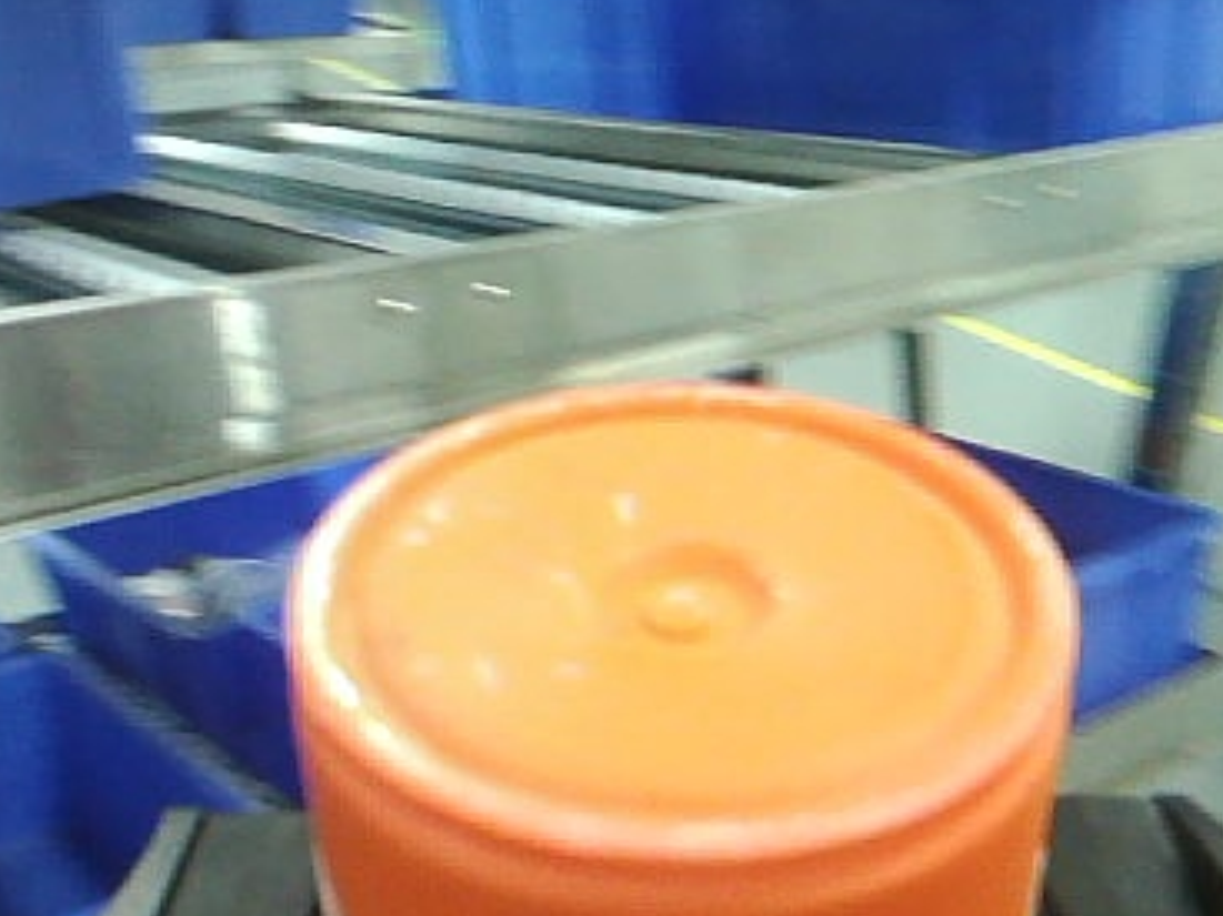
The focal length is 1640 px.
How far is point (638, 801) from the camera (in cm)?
7.9
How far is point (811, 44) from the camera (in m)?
1.465
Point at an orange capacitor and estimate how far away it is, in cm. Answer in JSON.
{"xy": [684, 857], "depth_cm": 7.7}
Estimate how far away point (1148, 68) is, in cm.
127.0
